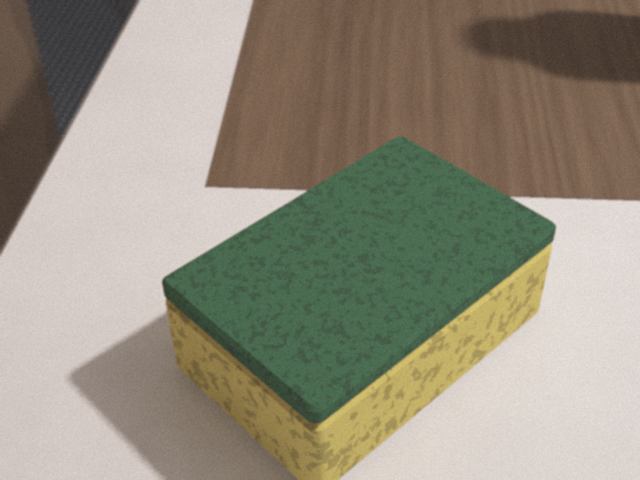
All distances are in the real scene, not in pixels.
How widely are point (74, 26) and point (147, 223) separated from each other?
2.135m

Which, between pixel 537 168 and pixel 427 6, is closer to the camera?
pixel 537 168

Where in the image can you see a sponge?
(357, 304)

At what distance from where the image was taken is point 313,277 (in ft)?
0.745

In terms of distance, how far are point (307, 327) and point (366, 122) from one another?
0.138 m

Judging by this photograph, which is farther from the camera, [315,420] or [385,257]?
[385,257]

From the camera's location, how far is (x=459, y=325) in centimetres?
22.7

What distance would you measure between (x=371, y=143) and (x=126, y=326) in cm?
11.4

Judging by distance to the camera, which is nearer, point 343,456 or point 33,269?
point 343,456

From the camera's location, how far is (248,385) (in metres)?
0.216

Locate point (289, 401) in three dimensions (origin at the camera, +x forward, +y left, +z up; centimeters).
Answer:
(20.3, 0.7, -3.6)

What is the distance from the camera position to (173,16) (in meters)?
0.398

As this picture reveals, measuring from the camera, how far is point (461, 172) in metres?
0.257

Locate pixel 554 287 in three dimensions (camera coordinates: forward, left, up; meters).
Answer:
(0.272, -0.070, -0.014)

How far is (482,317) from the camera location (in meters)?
0.235

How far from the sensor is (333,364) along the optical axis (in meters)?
0.206

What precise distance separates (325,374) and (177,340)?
5.1 centimetres

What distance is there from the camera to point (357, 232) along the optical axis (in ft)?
0.785
